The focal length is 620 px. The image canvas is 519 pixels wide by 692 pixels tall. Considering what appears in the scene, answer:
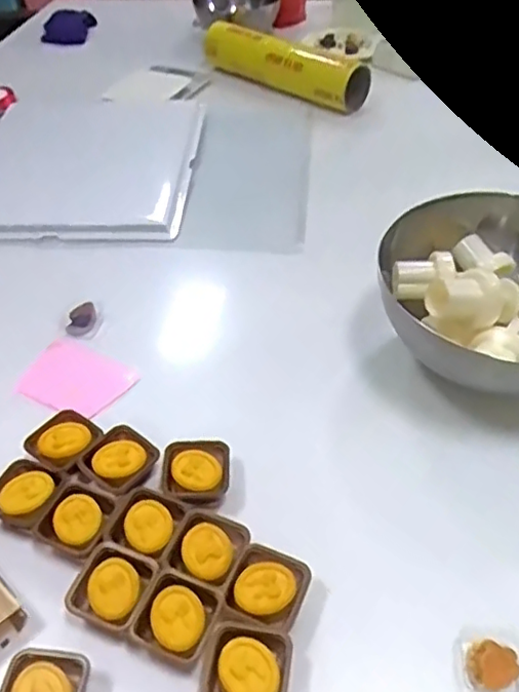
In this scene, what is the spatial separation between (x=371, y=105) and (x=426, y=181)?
0.693 feet

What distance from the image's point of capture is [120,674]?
0.50 metres

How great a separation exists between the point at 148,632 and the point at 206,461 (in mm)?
168

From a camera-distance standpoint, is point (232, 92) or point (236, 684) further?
point (232, 92)

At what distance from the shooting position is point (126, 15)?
51.18 inches

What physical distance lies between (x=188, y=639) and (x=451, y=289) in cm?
40.8

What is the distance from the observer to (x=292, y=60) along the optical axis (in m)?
1.15

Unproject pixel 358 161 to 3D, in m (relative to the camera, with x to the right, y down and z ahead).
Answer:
(0.170, -0.315, 1.068)

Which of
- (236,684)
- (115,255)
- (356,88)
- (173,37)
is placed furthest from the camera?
(173,37)

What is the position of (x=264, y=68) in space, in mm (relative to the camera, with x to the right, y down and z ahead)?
(9, -530, 1189)

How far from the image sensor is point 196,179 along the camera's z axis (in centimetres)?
98.4

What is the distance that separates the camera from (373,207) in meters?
1.00

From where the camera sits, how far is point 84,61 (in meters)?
1.30

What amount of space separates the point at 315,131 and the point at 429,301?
54.6 centimetres

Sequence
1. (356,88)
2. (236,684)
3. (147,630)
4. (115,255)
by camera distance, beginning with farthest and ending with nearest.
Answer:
(356,88) > (115,255) > (147,630) > (236,684)

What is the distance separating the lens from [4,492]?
60.1cm

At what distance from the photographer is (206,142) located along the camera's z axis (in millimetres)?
1066

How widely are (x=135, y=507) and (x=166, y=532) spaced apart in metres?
0.04

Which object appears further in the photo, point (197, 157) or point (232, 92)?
point (232, 92)

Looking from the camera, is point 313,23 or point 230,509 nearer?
point 230,509

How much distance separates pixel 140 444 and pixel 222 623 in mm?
203

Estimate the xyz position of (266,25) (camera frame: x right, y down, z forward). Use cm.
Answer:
(1.4, -68.5, 133.2)

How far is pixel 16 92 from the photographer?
1197mm
